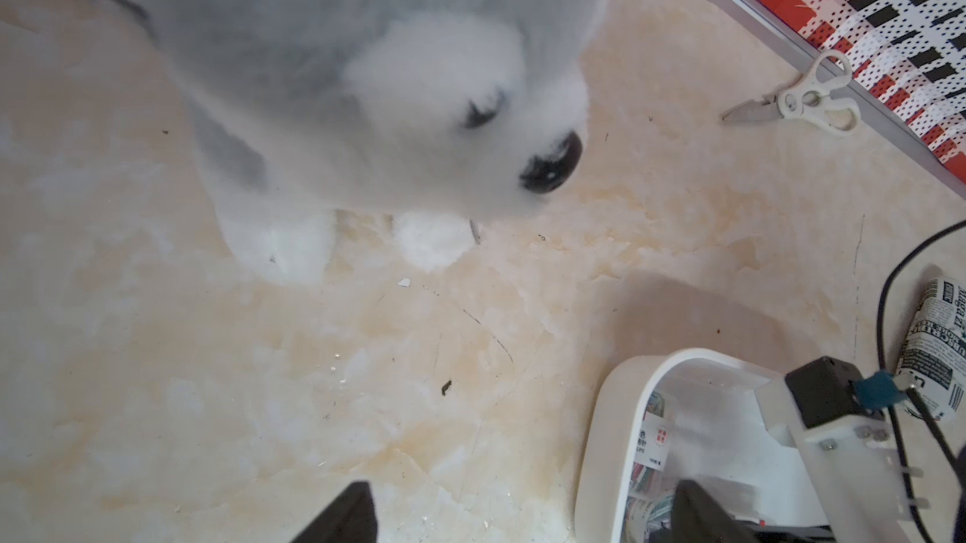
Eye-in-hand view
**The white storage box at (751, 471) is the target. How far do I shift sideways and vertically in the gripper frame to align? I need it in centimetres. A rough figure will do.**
Right: 19 centimetres, then down: 19 centimetres

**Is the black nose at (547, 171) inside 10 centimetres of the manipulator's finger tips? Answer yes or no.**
Yes

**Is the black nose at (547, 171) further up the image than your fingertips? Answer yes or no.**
Yes

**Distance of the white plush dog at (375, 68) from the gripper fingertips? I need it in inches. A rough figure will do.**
4 inches

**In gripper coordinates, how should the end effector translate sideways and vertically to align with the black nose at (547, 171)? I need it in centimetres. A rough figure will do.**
Right: 1 centimetre, then up: 6 centimetres

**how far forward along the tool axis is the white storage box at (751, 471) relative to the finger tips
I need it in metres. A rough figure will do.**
0.16 metres

